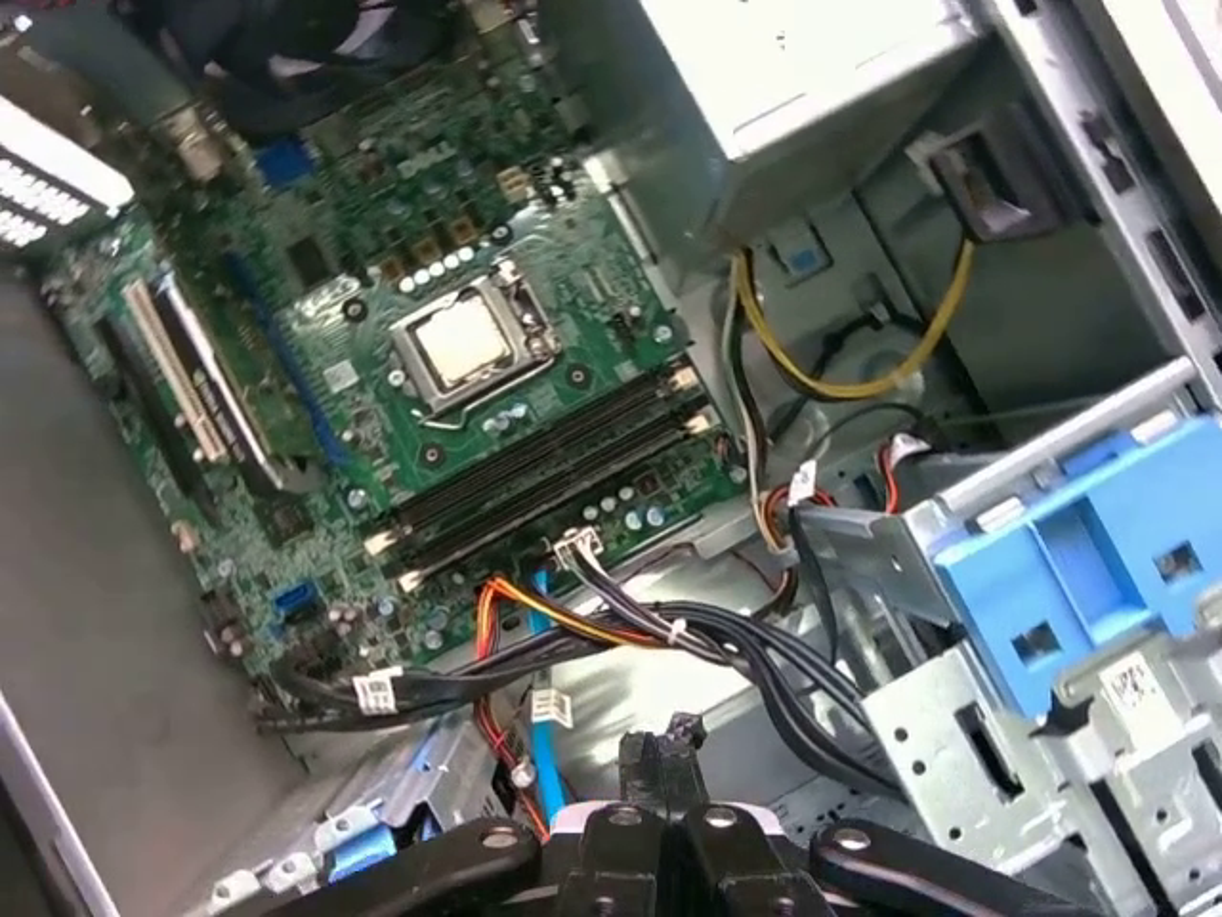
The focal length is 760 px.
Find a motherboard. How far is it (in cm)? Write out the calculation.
Pixel: (384, 352)
Edges: (137, 462), (621, 229)
Span in the image = √((621 − 137)² + (462 − 229)²) = 537 px
Physical span ≈ 24.4 cm
Depth = focal length × physical span / span in the image = 760 × 24.4 / 537 = 34.5 cm
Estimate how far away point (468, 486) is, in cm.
33.6
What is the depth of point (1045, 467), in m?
0.200
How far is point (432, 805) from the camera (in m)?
0.212
